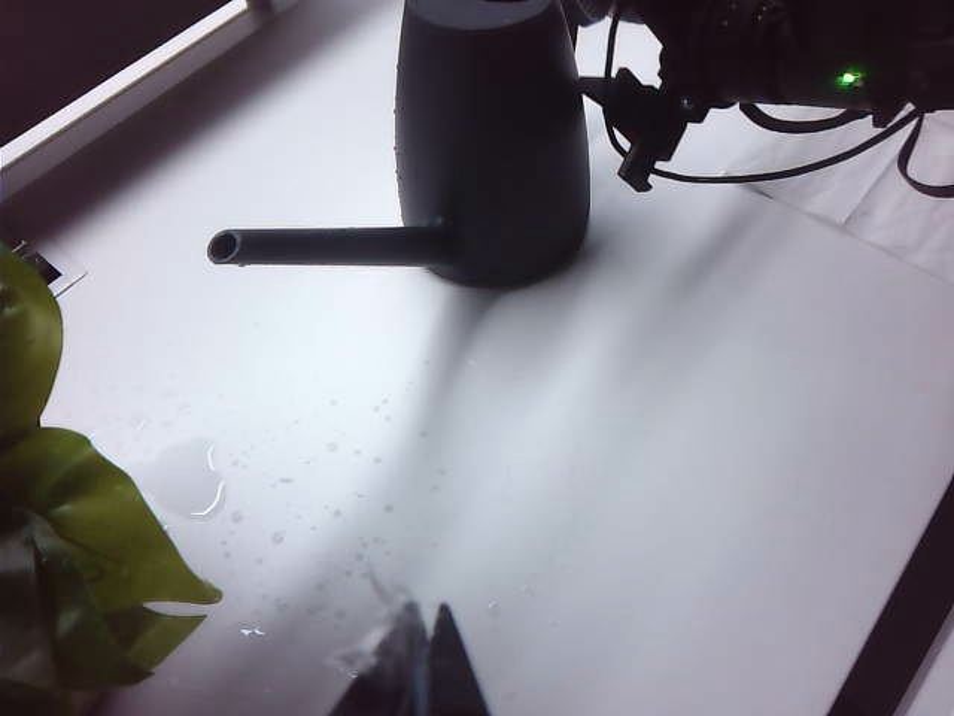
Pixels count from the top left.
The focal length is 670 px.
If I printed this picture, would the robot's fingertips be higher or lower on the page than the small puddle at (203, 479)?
Lower.
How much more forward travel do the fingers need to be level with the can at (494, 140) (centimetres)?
Roughly 33.0cm.
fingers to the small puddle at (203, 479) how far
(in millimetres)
Roughly 363mm.
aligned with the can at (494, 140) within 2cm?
Yes.
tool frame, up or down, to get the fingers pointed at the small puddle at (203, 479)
Down.
